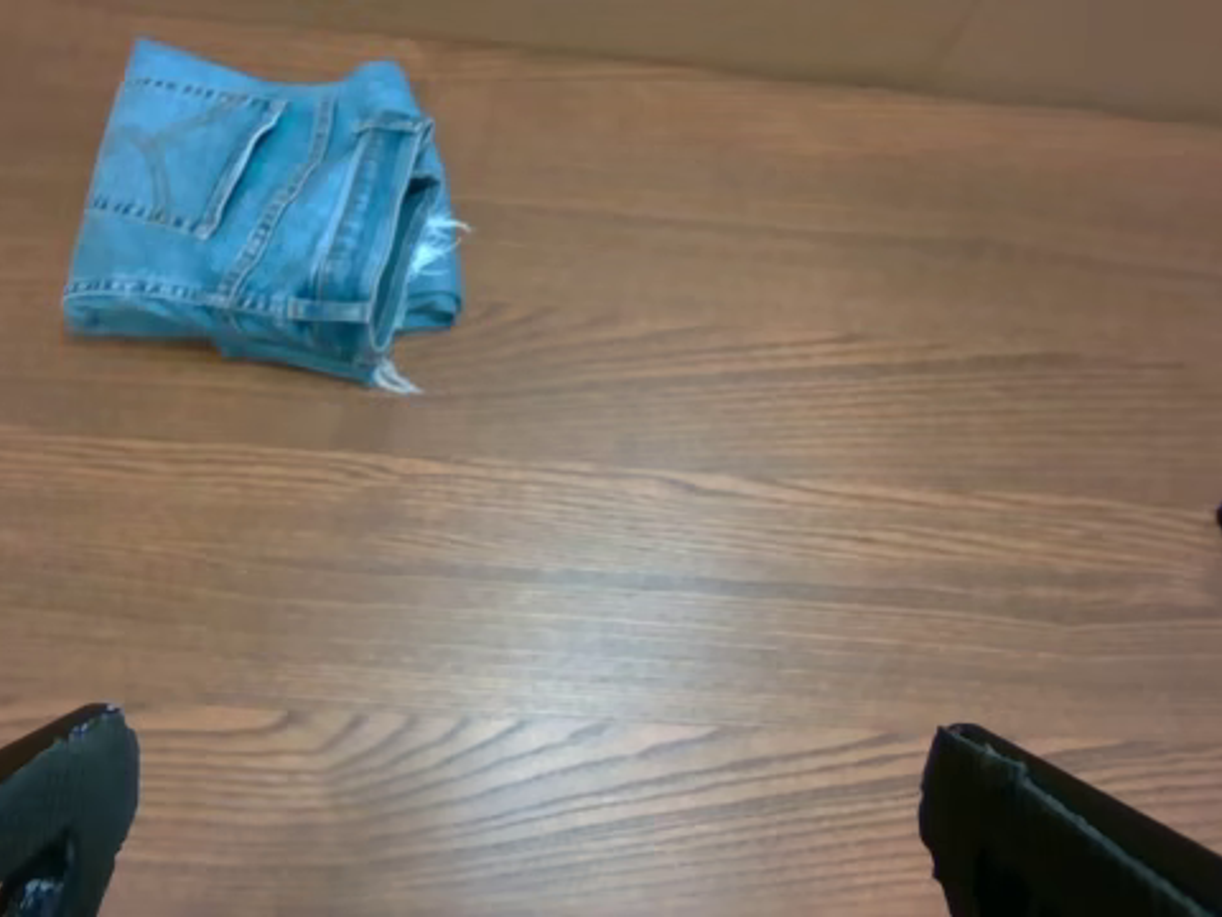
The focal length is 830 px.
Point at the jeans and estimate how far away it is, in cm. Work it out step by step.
Position in the image: (268, 227)
Edge pixels: (96, 173), (454, 238)
Apparent span = sqrt((454 - 96)^2 + (238 - 173)^2) = 364 px
Physical span ≈ 23.6 cm
Depth = focal length * physical span / apparent span = 830 * 23.6 / 364 = 53.8 cm
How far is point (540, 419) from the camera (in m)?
0.560
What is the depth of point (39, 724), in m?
0.456
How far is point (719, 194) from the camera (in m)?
0.651
